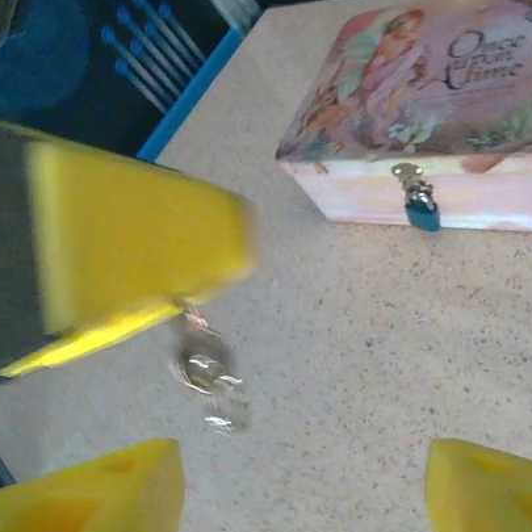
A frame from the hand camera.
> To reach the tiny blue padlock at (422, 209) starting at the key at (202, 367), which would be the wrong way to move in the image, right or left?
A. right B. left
B
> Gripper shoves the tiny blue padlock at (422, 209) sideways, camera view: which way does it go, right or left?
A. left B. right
B
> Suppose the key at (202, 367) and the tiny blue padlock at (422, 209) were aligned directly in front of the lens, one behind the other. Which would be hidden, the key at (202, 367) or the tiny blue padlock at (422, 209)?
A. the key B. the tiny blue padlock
B
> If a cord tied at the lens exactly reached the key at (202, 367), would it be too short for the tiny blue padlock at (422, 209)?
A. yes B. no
A
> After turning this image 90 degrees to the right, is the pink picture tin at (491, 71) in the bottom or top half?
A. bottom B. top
A
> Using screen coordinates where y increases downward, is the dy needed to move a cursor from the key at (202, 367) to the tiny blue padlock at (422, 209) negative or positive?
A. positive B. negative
B
